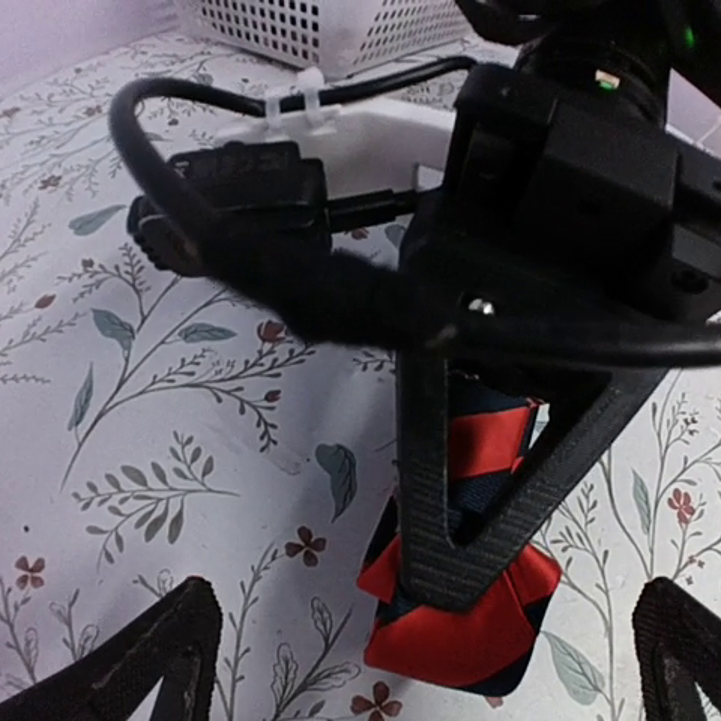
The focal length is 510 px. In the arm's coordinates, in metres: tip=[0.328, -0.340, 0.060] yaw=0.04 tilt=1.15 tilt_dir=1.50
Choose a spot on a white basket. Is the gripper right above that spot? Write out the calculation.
White basket: pixel (338, 36)
Where the gripper would land: (417, 620)
Gap right in the image ≈ -0.064 m
Gap up in the image ≈ 0.359 m
Image right, in the arm's axes = (cos(yaw), sin(yaw)) = (cos(0.04), sin(0.04)) = (0.999, 0.040)
Image up, in the arm's axes = (-sin(yaw), cos(yaw)) = (-0.040, 0.999)
Move = gap right * image right + gap up * image up = -0.064 * (0.999, 0.040) + 0.359 * (-0.040, 0.999) = (-0.078, 0.356) m
Target = tip + move = (0.328, -0.340) + (-0.078, 0.356) = (0.250, 0.016) m
Distance to move = sqrt((-0.078)^2 + 0.356^2) = 0.364 m
Lined up (within 0.02 m)? 0.364 >= 0.02, so no
